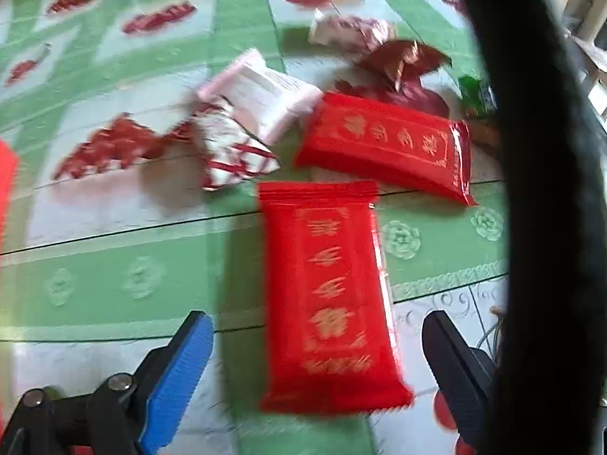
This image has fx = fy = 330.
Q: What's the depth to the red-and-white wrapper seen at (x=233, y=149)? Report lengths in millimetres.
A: Looks like 168 millimetres.
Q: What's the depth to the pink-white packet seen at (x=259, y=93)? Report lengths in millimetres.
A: Looks like 196 millimetres.
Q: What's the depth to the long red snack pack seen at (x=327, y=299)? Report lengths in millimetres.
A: Looks like 139 millimetres.
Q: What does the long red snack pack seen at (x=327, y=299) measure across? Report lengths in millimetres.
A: Roughly 56 millimetres.
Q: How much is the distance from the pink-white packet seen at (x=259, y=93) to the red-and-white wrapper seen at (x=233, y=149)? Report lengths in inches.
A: They're about 2.1 inches apart.
